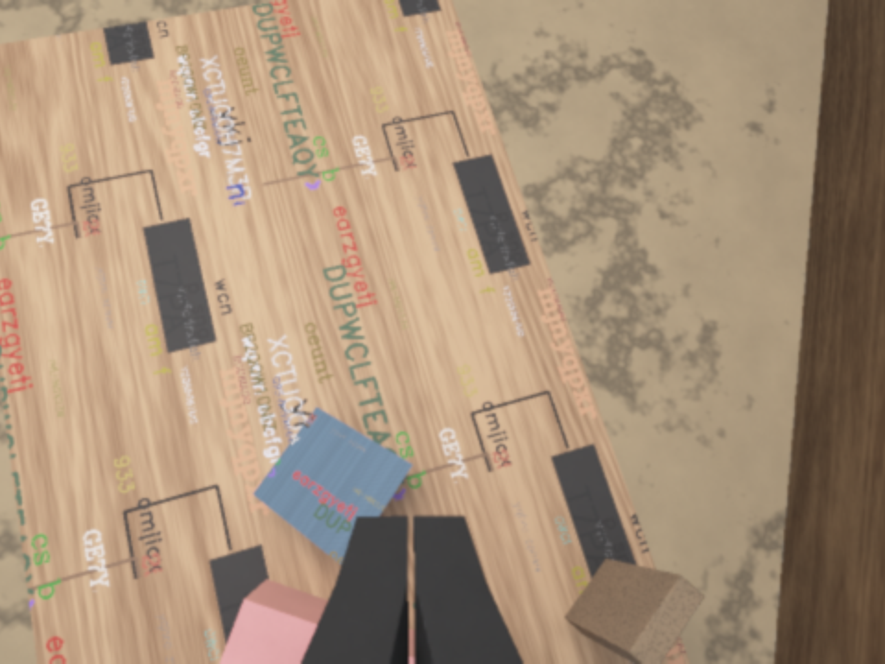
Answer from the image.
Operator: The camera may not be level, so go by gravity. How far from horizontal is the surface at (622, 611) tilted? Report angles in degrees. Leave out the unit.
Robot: 90
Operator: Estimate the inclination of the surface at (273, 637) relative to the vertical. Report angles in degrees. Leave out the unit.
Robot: 90
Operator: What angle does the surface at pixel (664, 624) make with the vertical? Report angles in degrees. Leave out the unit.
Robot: 89
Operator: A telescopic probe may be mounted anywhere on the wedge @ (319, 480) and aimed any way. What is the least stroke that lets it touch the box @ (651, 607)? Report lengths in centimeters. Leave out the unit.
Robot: 13
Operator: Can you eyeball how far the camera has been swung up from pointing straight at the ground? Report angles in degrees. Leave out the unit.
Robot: 17
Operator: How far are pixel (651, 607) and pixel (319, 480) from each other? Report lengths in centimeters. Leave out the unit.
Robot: 19
